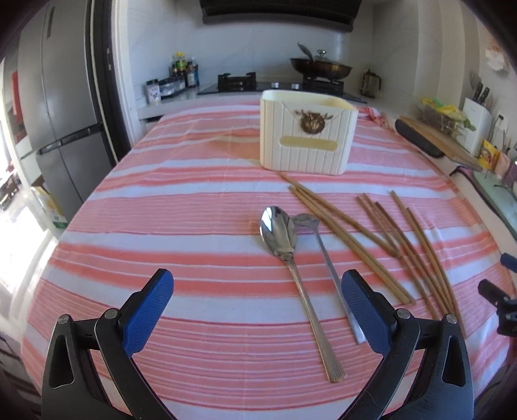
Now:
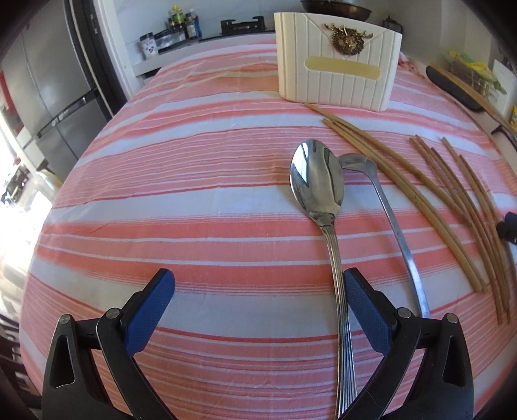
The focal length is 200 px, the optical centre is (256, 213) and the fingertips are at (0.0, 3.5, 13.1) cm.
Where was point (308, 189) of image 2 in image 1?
[272, 237]
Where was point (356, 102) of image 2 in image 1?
[318, 169]
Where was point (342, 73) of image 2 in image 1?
[307, 148]
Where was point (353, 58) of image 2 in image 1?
[316, 136]
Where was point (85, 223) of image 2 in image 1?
[110, 247]
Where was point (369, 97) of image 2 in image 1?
[328, 164]
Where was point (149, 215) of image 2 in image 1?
[164, 248]
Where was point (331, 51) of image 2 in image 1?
[299, 131]
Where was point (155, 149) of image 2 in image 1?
[166, 200]
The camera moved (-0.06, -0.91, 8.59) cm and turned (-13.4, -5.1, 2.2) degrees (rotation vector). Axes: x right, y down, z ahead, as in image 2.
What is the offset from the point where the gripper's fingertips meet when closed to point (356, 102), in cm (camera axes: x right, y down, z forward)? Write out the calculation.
Same point in image 1: (318, 169)
Lens distortion: too large to triangulate
Depth by eye ≈ 21.0 cm
Right of the camera ≈ 13.2 cm
Down from the camera ≈ -14.7 cm
From the fingertips = (right, down, depth) − fingertips = (13.2, -14.7, 21.0) − (0.0, 3.5, 13.1) = (13.2, -18.2, 7.9) cm
Would closing now pinch that exact spot? no
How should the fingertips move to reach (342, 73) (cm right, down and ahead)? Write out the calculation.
Same point in image 1: (307, 148)
Lens distortion: too large to triangulate
Depth by eye ≈ 18.1 cm
Right of the camera ≈ 10.5 cm
Down from the camera ≈ -17.0 cm
From the fingertips = (right, down, depth) − fingertips = (10.5, -17.0, 18.1) − (0.0, 3.5, 13.1) = (10.5, -20.5, 5.0) cm
Would closing now pinch that exact spot? no
